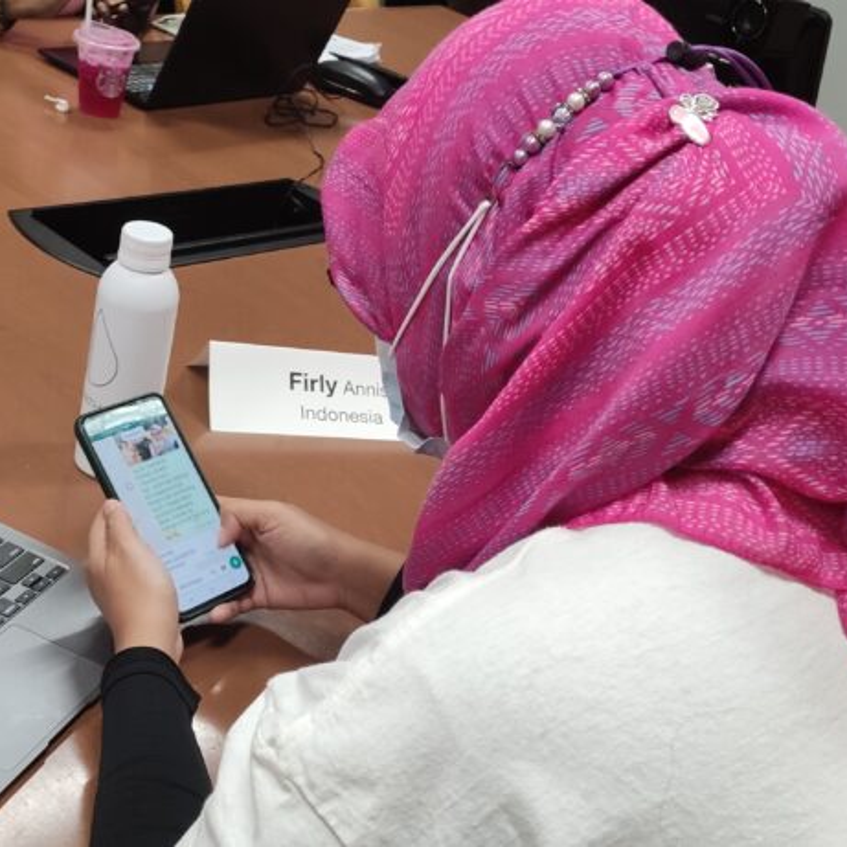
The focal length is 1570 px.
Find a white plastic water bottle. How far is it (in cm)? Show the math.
Location: (131, 322)
Edges: (90, 474), (155, 225)
Size in the image = sqrt((155 - 90)^2 + (474 - 225)^2) = 257 px
Actual size: about 19.3 cm
Distance from the camera = focal length * actual size / size in the image = 1570 * 19.3 / 257 = 117.9 cm
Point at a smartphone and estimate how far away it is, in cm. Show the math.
Location: (164, 498)
Edges: (111, 406), (225, 599)
Size in the image = sqrt((225 - 111)^2 + (599 - 406)^2) = 224 px
Actual size: about 15.8 cm
Distance from the camera = focal length * actual size / size in the image = 1570 * 15.8 / 224 = 110.7 cm
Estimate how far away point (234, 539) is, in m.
1.13
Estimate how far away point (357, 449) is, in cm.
133.1
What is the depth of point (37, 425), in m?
1.24
